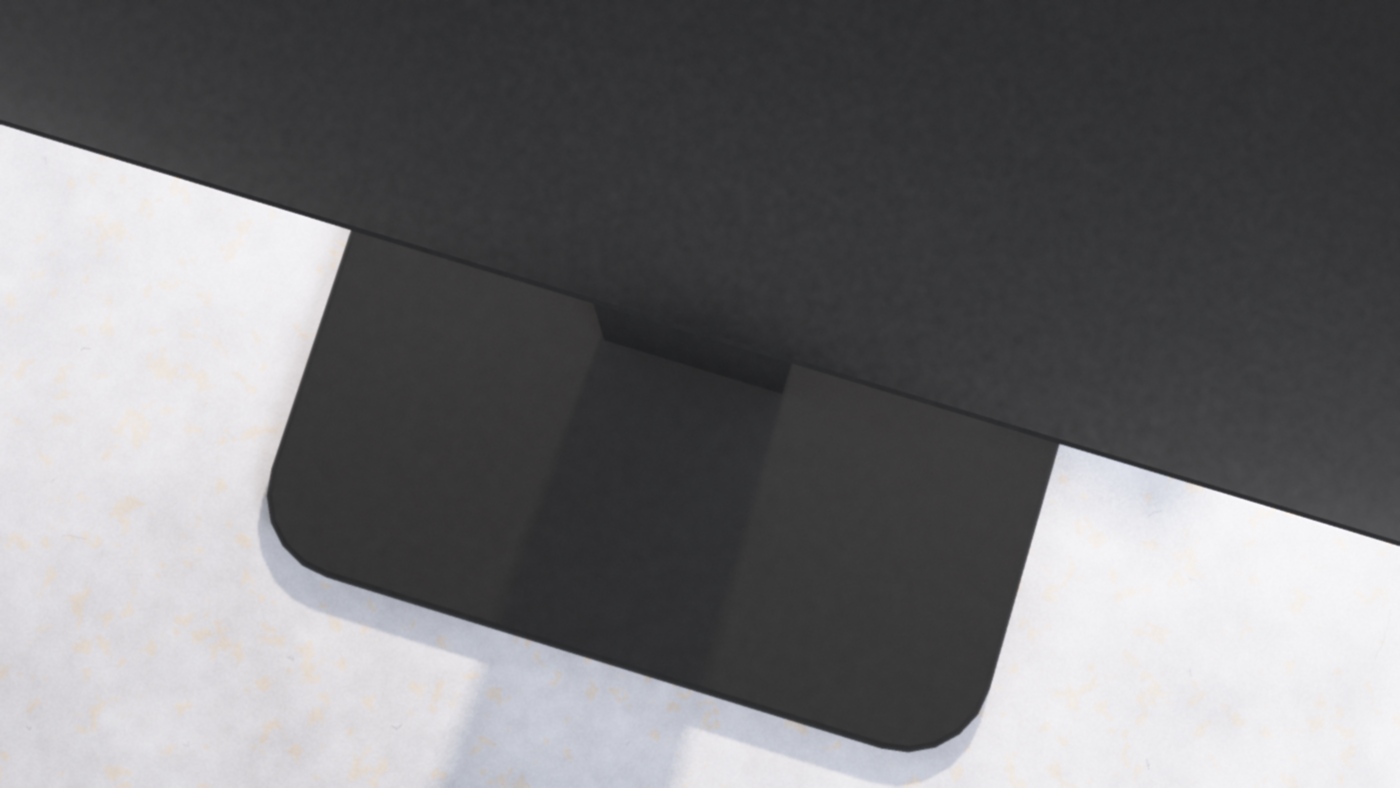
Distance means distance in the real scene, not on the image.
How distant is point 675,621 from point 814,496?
0.179 ft

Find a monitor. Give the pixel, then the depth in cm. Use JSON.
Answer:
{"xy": [799, 222], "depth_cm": 33.5}

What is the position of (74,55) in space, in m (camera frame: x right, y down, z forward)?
(-0.115, -0.062, 0.380)

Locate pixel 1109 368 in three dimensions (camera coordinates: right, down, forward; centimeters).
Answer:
(7.4, -0.5, 37.5)

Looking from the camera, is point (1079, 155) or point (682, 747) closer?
point (1079, 155)

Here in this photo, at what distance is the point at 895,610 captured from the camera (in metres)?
0.599

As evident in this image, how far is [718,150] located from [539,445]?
30.9 centimetres

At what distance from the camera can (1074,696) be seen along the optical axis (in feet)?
1.988

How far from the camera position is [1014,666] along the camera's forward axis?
0.607 meters

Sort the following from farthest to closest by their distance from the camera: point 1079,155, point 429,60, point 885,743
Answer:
point 885,743, point 429,60, point 1079,155

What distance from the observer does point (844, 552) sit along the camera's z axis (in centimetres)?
60.2

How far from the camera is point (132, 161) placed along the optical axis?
485 mm

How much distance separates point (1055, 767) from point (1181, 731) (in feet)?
0.127

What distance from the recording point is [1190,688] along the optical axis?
606 millimetres

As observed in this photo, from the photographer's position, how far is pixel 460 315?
24.04 inches

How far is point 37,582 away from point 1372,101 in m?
0.490

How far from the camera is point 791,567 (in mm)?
601

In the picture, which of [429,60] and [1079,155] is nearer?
[1079,155]
